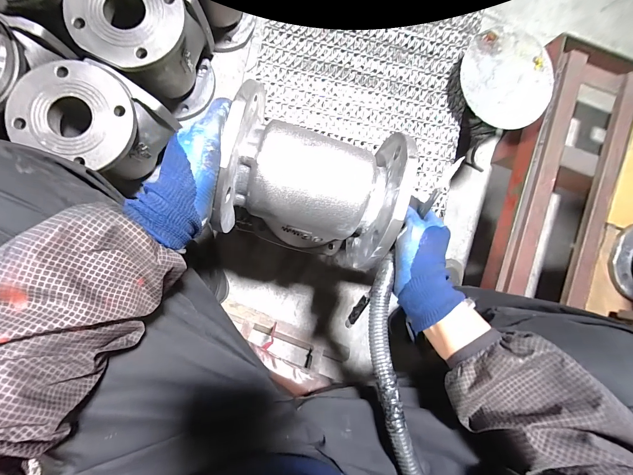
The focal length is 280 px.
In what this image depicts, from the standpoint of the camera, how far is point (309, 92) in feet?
1.539

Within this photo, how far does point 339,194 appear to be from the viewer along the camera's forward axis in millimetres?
303

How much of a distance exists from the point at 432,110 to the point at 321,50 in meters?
0.219

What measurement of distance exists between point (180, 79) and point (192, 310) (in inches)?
19.13

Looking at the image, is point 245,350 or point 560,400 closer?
point 560,400

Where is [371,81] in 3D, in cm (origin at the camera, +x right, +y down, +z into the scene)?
(9.6, -27.2, 48.1)

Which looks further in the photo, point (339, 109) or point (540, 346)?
point (339, 109)

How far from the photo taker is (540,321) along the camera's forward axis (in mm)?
314

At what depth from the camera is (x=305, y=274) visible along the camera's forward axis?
0.662 meters

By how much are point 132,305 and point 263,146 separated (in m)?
0.189

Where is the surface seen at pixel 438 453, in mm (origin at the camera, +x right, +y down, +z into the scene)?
(123, 218, 278)

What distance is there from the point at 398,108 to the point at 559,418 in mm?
459

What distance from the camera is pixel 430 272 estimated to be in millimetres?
278

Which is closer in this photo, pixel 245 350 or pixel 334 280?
pixel 245 350

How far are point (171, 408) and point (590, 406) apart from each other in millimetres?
337

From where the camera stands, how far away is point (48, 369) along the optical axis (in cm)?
18.0

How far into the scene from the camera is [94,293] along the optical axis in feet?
0.635

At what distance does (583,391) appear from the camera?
204 mm

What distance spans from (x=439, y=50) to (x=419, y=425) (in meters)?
0.578

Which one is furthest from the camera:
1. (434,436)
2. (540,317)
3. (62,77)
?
(62,77)

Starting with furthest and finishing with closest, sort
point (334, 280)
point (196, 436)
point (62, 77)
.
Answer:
point (334, 280) > point (62, 77) > point (196, 436)

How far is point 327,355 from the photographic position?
2.078 feet

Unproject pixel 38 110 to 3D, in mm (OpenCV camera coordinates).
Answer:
(-425, -194, 420)
